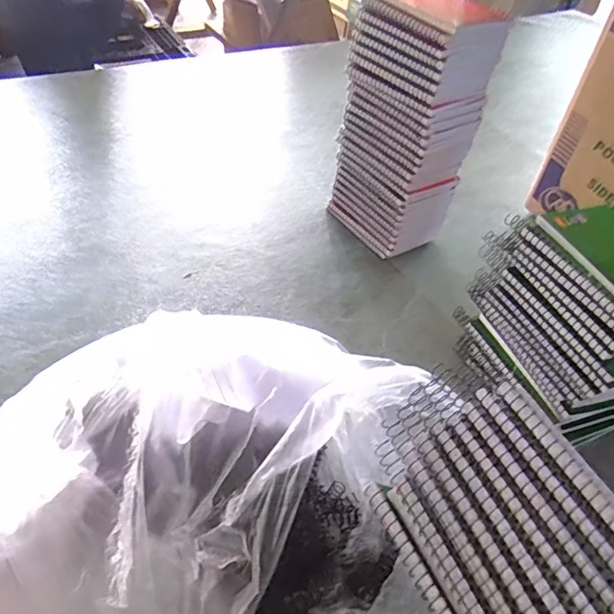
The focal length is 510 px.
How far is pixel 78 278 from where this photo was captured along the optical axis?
1.973 feet

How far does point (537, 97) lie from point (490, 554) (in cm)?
106.4

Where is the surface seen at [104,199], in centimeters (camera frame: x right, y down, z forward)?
(-28.1, -14.9, 71.5)

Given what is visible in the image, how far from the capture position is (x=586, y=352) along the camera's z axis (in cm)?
40.0

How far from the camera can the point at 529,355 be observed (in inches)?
18.02

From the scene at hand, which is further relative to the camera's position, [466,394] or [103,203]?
[103,203]

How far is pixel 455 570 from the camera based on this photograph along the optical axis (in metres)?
0.277

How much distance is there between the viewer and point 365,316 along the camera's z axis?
1.970ft

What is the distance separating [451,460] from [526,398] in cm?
5.6

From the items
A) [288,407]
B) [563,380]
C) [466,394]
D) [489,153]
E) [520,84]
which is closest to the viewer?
[466,394]

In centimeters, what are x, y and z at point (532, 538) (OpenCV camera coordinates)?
(11.9, 12.2, 27.1)

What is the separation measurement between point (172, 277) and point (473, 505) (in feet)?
1.448

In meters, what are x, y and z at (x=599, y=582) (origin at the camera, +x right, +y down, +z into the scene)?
(0.141, 0.133, 0.248)

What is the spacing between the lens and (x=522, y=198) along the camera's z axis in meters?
0.755

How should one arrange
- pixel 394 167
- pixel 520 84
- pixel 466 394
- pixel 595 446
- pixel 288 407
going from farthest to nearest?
pixel 520 84, pixel 394 167, pixel 595 446, pixel 288 407, pixel 466 394

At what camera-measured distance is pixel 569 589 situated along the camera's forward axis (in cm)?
25.3

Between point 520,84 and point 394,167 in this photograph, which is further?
point 520,84

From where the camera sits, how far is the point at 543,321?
43.5 centimetres

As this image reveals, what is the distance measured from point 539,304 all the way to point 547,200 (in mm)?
350

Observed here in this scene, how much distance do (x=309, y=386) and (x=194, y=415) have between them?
82 millimetres

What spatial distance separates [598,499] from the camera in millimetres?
259

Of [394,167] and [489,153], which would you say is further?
[489,153]

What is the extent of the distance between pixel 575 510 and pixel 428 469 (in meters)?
0.078
